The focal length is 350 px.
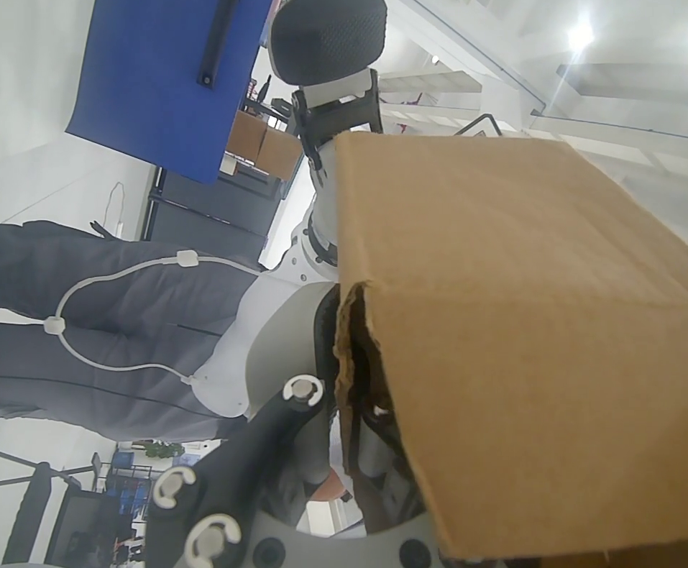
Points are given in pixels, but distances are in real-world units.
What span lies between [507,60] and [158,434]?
633.7 cm

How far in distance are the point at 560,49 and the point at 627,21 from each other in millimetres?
908

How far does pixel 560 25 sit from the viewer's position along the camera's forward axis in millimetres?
4700

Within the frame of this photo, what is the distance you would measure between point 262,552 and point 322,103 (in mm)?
200

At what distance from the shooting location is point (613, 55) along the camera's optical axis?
14.133 feet

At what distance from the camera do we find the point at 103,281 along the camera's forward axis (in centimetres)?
72.9

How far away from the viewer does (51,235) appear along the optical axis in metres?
0.735

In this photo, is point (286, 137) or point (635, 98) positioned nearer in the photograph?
point (286, 137)

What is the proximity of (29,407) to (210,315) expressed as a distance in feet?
1.278

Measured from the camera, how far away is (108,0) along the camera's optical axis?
40.9cm

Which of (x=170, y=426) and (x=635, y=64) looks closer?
(x=170, y=426)

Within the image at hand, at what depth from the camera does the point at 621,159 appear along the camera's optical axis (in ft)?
14.964

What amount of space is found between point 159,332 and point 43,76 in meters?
0.520

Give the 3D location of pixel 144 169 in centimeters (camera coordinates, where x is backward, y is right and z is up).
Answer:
(-361.2, -206.1, 118.2)

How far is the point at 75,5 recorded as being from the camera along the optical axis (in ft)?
1.142

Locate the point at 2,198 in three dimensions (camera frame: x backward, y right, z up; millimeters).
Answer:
(-1363, -1396, 354)

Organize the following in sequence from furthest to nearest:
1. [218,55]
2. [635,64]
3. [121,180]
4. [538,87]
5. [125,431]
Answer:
[538,87], [635,64], [121,180], [125,431], [218,55]

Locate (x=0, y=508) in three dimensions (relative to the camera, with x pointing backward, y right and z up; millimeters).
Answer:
(-1660, -1918, -1232)

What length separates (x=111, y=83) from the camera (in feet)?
1.494

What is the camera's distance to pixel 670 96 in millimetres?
3971

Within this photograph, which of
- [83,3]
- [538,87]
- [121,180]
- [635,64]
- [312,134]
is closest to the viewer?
[312,134]

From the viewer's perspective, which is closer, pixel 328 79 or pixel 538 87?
pixel 328 79

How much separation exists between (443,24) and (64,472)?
6172 mm
